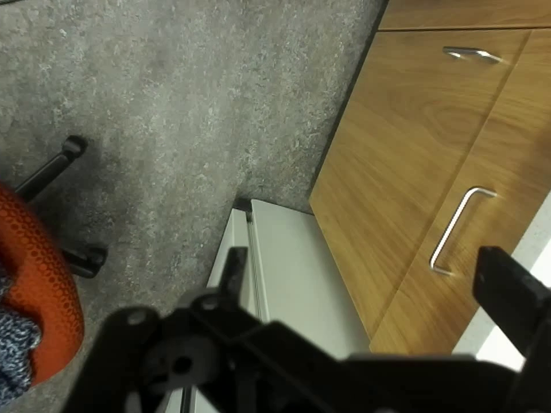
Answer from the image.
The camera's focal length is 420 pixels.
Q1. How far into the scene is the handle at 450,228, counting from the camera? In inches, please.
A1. 18.3 in

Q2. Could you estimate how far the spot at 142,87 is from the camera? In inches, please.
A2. 43.8 in

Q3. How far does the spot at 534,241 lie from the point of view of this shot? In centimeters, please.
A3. 36.8 cm

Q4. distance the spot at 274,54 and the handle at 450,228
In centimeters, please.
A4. 78.6 cm

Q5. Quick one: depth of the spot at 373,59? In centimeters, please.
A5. 94.8 cm

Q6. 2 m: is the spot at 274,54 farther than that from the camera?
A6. no

